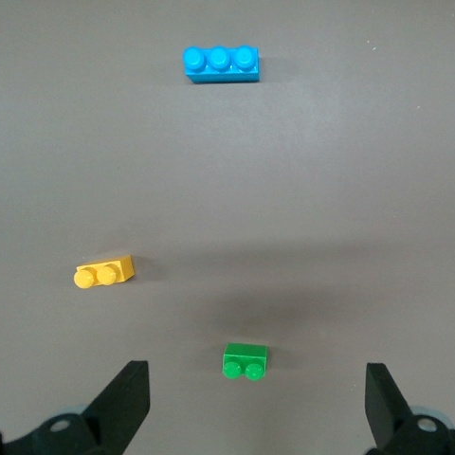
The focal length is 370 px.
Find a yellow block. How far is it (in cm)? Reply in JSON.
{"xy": [112, 270], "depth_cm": 49.7}
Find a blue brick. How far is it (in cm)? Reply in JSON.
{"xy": [219, 63], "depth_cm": 45.7}
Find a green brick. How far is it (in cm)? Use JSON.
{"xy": [243, 359], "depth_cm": 53.3}
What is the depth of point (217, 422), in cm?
59.3
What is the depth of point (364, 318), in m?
0.57
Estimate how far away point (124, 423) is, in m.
0.13
